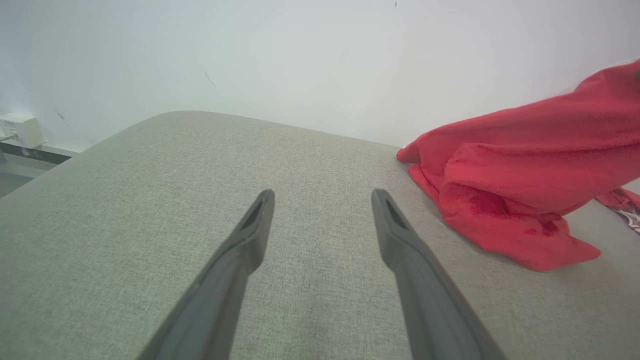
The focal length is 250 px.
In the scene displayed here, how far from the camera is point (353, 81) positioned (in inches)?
22.58

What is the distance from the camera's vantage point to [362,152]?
39.7cm

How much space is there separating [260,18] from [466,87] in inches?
19.60

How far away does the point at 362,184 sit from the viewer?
310mm

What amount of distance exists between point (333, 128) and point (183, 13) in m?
0.43

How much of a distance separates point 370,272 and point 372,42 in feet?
1.69

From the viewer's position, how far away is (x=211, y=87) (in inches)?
23.58

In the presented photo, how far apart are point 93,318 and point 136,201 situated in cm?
11.5

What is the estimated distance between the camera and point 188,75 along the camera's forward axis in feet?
1.92

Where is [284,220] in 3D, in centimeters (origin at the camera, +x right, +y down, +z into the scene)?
(-3.6, 3.1, 24.0)

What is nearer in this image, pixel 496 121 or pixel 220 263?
pixel 220 263

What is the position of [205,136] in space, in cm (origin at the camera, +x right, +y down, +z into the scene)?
(-17.4, -7.9, 36.0)

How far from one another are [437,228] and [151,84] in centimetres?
72.4

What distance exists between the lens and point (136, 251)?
0.624ft

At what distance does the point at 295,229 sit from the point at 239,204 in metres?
0.07

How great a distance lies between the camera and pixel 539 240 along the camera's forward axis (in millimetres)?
222

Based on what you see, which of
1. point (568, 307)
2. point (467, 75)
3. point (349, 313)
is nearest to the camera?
point (349, 313)

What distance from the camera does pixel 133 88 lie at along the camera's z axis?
23.84 inches

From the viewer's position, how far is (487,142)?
255 millimetres

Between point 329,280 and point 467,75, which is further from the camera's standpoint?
point 467,75

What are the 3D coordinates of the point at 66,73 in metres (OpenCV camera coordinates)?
(-0.668, -0.304, 0.590)

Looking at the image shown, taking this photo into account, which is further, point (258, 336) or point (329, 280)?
point (329, 280)

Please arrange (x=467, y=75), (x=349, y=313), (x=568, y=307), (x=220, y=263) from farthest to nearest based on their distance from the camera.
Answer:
(x=467, y=75) → (x=568, y=307) → (x=349, y=313) → (x=220, y=263)
